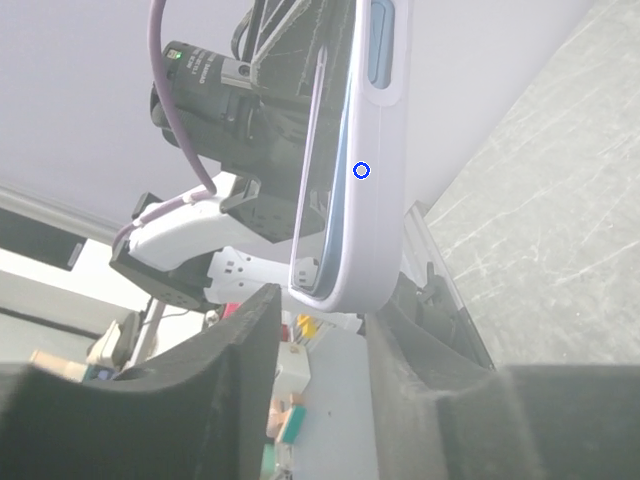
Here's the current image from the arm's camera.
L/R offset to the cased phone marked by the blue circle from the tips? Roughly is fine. Right by 1 centimeter
